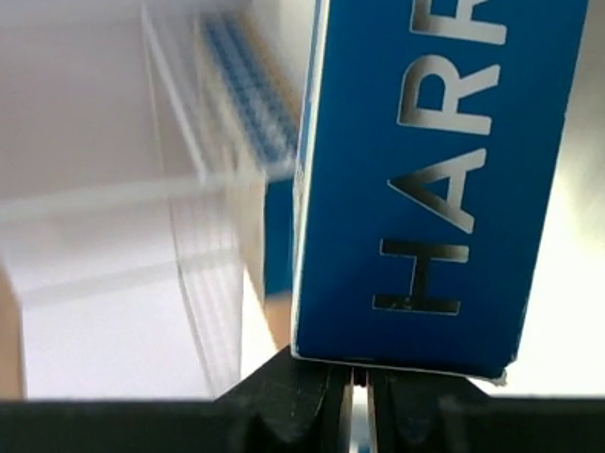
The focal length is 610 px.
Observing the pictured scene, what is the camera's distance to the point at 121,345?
0.79m

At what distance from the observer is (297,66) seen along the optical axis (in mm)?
391

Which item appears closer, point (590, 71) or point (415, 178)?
point (415, 178)

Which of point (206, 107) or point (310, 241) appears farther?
point (206, 107)

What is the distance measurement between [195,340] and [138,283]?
0.18 m

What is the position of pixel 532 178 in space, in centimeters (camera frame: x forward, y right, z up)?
(8.5, 3.3, 0.7)

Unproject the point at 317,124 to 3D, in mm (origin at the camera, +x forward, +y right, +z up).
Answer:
(86, 2, 14)

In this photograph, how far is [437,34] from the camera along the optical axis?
8.1 centimetres

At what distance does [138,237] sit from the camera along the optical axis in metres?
0.63

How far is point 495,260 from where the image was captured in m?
0.09

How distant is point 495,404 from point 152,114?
0.52 meters

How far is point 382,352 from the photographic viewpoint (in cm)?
9.2

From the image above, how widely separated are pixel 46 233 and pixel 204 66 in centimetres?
28.0

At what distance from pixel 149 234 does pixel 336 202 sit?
56.7 centimetres

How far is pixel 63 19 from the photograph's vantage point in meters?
0.45

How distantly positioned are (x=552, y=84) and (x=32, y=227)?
0.58 metres

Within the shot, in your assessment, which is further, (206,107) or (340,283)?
(206,107)

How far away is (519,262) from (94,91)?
0.47m

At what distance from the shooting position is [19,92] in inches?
18.76

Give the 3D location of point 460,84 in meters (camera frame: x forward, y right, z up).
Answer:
(0.082, 0.022, 0.020)

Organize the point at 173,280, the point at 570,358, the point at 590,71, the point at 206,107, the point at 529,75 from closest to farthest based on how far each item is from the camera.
the point at 529,75, the point at 590,71, the point at 570,358, the point at 206,107, the point at 173,280

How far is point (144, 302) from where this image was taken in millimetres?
727

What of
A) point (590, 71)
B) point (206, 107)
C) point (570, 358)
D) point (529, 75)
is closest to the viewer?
point (529, 75)
